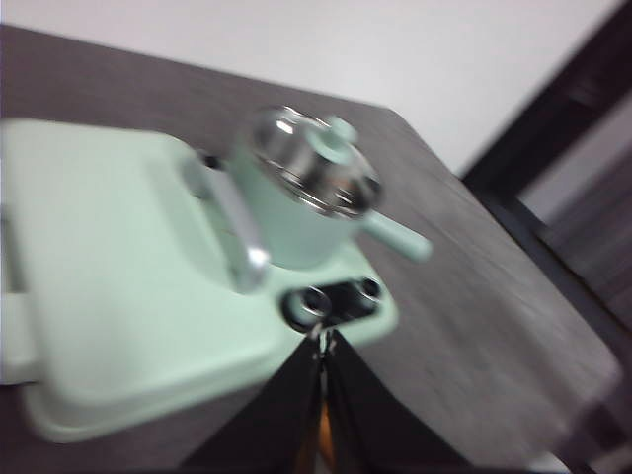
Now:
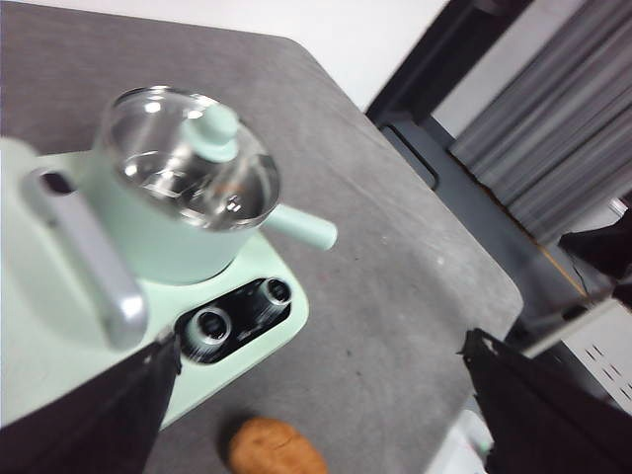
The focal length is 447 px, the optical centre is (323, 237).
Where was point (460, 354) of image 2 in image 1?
[547, 401]
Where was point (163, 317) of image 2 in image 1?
[274, 286]
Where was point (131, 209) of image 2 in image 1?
[263, 191]
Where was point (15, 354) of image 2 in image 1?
[170, 277]
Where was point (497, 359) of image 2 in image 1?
on the gripper
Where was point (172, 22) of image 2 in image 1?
[292, 85]
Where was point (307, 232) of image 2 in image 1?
[400, 241]
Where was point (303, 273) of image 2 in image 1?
[389, 293]
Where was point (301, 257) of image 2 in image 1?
[388, 280]
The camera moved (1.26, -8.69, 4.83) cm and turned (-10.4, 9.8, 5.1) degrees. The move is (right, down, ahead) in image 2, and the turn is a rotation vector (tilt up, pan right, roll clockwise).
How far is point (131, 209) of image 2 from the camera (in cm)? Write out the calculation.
In image 1: (263, 191)
Lens distortion: small
Corrected for the turn = (263, 191) rotated by (10.4, -9.8, -5.1) degrees = (171, 112)
Parallax in y = 112 - 209 = -97 px
Pixels from centre = 112 - 237 = -125 px
Depth = (focal length * move down - pixels from centre * move ahead) / parallax = (447 * (-8.69) - (-125) * 4.83) / (-97) = (-3884.43 - (-603.75)) / (-97) = -3280.68 / (-97) = 33.8 cm
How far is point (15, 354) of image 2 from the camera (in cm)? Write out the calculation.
In image 1: (170, 277)
Lens distortion: small
Corrected for the turn = (170, 277) rotated by (10.4, -9.8, -5.1) degrees = (80, 214)
Parallax in y = 214 - 354 = -140 px
Pixels from centre = 214 - 237 = -23 px
Depth = (focal length * move down - pixels from centre * move ahead) / parallax = (447 * (-8.69) - (-23) * 4.83) / (-140) = (-3884.43 - (-111.09)) / (-140) = -3773.34 / (-140) = 27.0 cm
